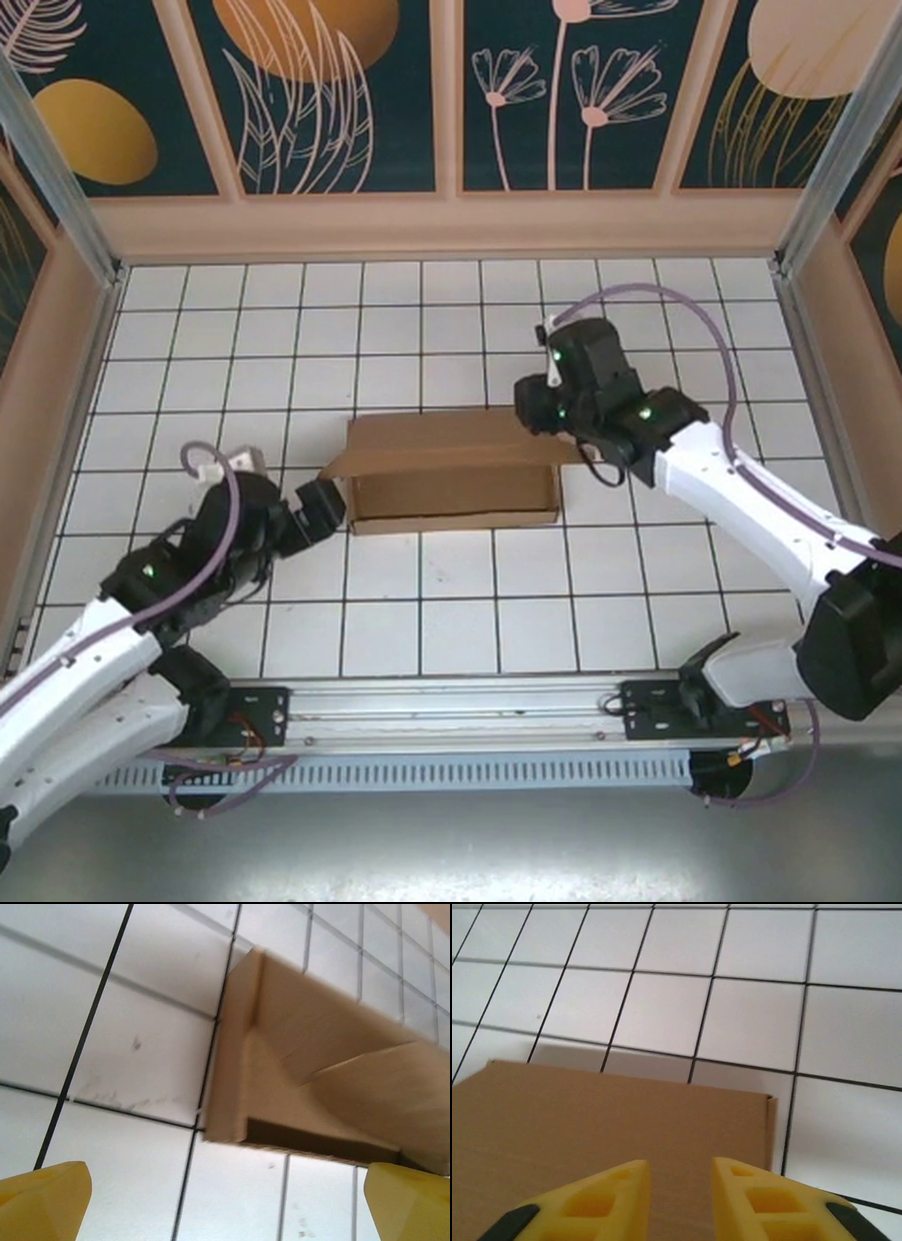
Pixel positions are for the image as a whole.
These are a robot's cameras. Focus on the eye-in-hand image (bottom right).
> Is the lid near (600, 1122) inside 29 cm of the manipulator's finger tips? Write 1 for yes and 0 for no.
1
